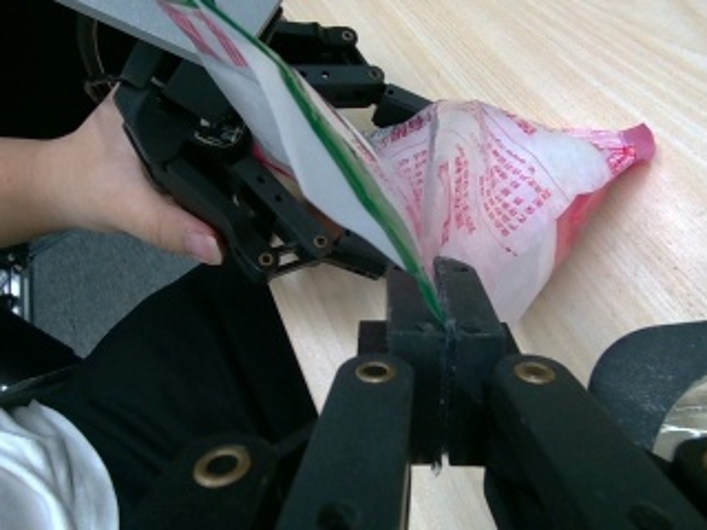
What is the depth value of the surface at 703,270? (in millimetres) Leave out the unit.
171

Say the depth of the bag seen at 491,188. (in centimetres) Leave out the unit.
17.5

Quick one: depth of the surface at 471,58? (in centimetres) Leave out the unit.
25.6

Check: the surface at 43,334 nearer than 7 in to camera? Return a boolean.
false

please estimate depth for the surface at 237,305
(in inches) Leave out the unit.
14.0

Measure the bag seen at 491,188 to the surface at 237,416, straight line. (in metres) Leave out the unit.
0.229

